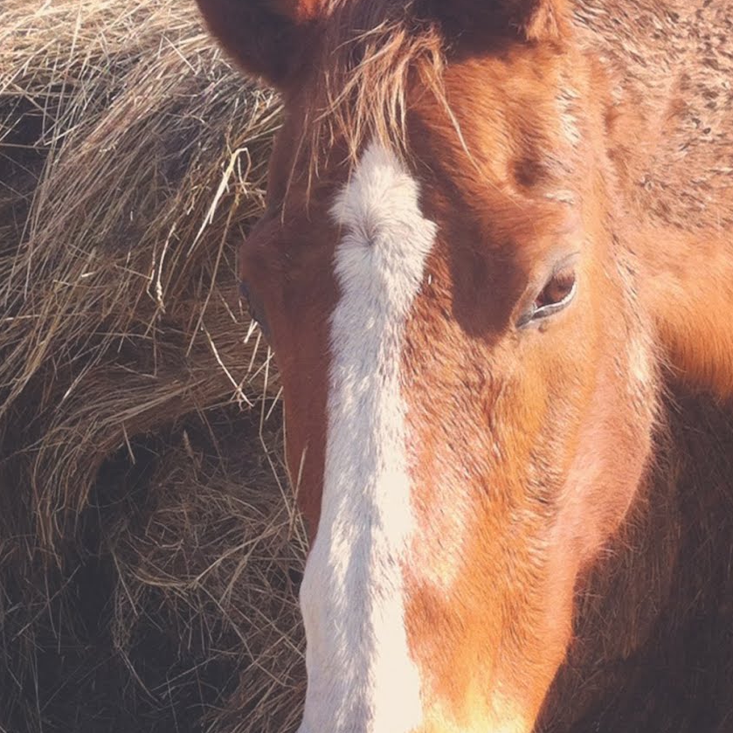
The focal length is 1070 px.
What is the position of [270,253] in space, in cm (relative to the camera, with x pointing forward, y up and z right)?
(164, 17, -15)

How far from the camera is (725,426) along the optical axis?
112 inches

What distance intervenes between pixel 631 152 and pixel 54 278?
1.80m

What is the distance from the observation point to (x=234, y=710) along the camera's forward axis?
307 cm

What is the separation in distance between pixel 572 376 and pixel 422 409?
0.30m

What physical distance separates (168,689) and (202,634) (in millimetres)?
203

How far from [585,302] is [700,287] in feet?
1.07

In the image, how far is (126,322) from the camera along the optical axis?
3.04m

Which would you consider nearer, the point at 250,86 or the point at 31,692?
the point at 250,86

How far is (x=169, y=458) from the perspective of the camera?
3.30 metres

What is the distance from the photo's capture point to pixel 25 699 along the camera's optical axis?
10.9 ft

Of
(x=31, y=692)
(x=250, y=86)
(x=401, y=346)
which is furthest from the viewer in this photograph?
(x=31, y=692)

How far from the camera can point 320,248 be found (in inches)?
61.7

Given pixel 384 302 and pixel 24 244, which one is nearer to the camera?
pixel 384 302

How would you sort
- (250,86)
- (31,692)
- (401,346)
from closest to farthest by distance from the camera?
1. (401,346)
2. (250,86)
3. (31,692)

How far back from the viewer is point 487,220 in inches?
60.1

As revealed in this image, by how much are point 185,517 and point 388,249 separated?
6.28 ft

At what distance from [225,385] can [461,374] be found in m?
1.67

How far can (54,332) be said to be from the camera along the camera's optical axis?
300cm

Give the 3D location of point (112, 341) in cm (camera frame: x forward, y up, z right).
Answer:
(310, 8, -75)

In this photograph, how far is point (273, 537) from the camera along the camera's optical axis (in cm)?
305

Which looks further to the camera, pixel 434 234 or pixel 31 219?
pixel 31 219

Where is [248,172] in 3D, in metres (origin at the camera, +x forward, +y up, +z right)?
(2.81, 0.52, -0.32)
